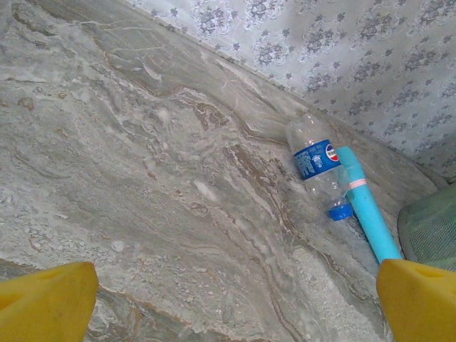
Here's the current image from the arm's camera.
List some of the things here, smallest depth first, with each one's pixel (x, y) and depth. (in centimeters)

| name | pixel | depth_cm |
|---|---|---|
| clear plastic bottle | [323, 174] | 38.6 |
| turquoise tube | [379, 236] | 41.3 |
| green mesh basket | [427, 227] | 44.2 |
| white floral curtain | [386, 69] | 50.9 |

